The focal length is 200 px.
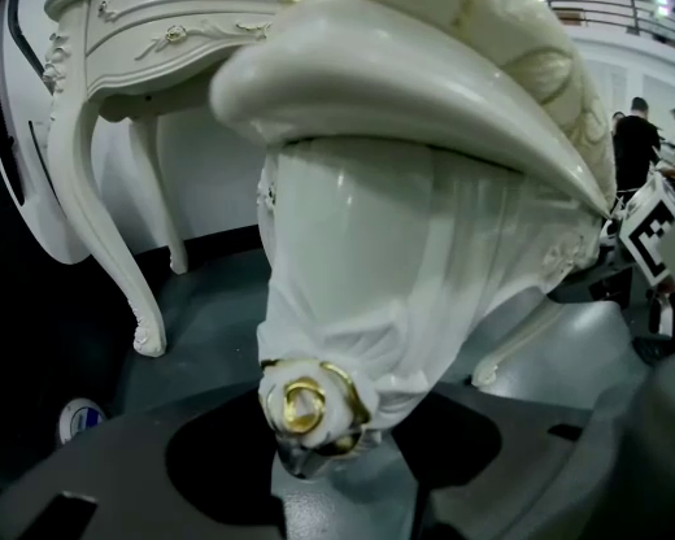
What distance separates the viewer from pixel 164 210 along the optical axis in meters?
0.390

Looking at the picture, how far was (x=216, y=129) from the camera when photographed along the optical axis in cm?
39.2

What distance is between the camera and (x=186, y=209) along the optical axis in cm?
47.3

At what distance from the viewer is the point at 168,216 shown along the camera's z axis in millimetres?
403

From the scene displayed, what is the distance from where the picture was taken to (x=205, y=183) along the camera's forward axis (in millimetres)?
459

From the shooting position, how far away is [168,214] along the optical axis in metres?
0.401

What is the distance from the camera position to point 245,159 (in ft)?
1.527
